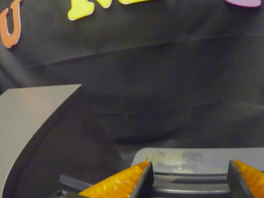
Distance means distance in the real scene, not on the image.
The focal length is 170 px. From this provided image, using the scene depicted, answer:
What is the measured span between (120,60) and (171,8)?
288 mm

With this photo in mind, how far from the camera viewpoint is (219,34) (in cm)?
48.8

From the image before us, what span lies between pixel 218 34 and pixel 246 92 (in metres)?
0.329

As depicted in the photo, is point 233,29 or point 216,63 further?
point 216,63

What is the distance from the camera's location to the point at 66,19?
55.8 centimetres

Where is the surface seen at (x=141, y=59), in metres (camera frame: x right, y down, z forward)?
(0.031, -0.168, 0.621)

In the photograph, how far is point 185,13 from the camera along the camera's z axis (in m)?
0.461

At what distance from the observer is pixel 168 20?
492 millimetres

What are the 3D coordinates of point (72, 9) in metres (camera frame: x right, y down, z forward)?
(-0.260, -0.366, 0.517)

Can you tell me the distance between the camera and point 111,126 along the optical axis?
0.934 meters

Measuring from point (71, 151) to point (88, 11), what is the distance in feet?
1.675

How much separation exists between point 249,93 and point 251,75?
112 millimetres

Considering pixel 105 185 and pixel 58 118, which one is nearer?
pixel 105 185

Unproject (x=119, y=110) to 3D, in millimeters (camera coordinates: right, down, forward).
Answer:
(-64, 64, 832)

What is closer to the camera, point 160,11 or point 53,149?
point 53,149

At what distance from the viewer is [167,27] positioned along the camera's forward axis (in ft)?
1.680

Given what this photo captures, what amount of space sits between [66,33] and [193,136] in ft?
2.840

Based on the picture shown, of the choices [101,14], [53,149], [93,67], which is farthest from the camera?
[93,67]

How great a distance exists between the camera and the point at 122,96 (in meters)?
0.766

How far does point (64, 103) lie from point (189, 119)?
669mm

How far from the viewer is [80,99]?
12.01 inches

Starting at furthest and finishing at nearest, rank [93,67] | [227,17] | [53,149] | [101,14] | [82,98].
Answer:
[93,67] → [101,14] → [227,17] → [82,98] → [53,149]

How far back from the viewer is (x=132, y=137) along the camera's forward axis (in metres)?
0.976
